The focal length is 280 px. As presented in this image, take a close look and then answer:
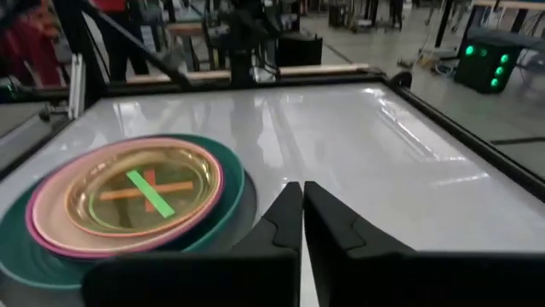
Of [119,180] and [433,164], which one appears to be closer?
[119,180]

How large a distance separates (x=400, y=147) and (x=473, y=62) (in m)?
3.623

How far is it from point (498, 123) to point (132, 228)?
303.0cm

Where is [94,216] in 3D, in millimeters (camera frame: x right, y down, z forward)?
(-177, 62, 275)

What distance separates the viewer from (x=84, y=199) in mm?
292

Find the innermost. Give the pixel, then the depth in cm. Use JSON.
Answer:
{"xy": [136, 192], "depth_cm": 30.9}

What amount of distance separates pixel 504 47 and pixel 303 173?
11.921 ft

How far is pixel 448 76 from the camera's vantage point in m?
3.550

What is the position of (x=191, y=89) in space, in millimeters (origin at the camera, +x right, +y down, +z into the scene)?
(-202, -163, 699)

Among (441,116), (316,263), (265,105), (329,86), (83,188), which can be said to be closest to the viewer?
(316,263)

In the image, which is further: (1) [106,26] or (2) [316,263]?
(1) [106,26]

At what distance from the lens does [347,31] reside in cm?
513.0

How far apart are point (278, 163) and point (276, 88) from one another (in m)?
0.342

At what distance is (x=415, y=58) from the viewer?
12.759 ft

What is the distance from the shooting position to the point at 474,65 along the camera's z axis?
3175 millimetres

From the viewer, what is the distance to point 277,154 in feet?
1.444

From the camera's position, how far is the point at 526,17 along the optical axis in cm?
330.7

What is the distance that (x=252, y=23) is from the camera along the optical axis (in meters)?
0.463
